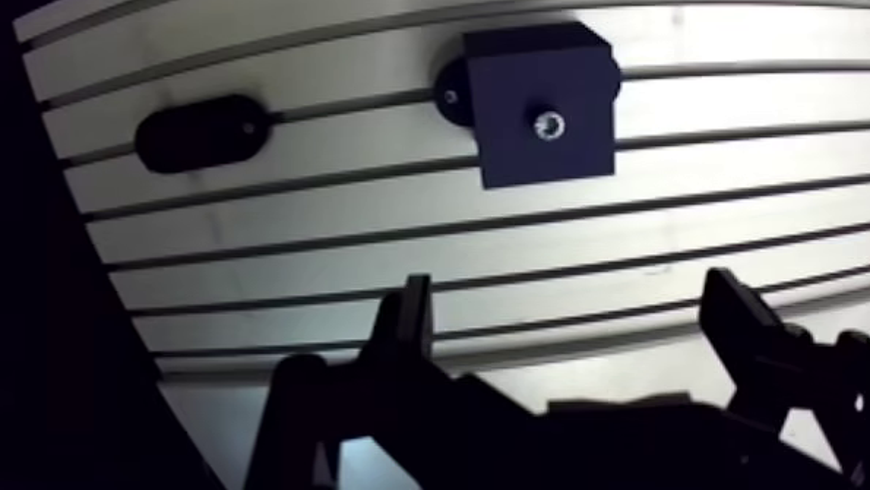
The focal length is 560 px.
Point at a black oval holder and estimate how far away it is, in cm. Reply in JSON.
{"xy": [198, 132], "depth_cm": 34.0}
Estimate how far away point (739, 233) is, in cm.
41.3
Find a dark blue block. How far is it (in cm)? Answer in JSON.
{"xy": [538, 100], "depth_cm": 28.3}
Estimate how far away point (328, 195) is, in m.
0.386
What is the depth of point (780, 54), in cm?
33.9
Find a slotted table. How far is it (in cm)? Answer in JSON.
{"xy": [585, 233], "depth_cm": 40.8}
